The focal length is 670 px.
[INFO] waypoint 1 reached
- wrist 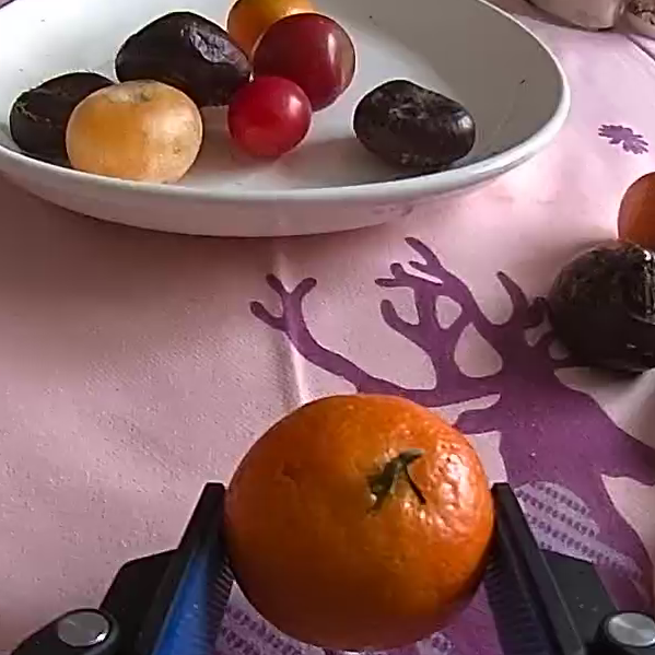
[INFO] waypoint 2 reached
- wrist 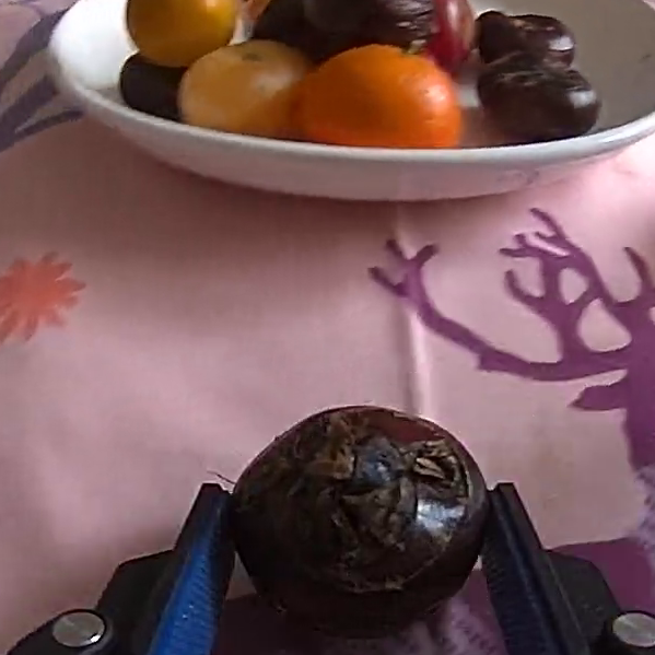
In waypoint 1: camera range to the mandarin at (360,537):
9.3 cm
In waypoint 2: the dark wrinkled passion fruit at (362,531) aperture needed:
4.2 cm
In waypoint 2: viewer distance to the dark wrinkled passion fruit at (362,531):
9.9 cm
